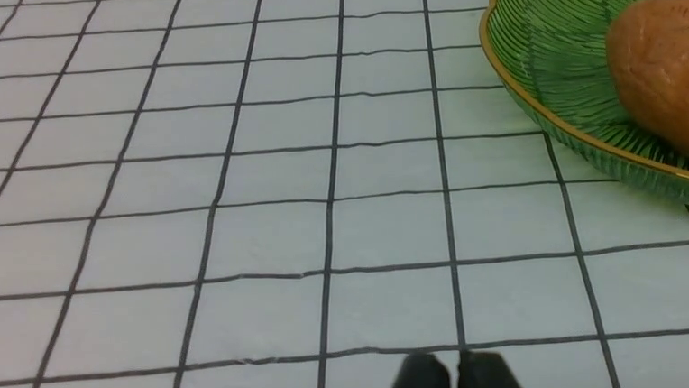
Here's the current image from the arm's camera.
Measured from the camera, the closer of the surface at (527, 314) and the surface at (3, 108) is the surface at (527, 314).
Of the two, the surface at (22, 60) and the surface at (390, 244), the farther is the surface at (22, 60).
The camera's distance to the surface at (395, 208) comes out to 0.330 metres.
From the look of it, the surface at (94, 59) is 0.442 metres from the camera.
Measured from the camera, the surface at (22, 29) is 0.473 metres away.
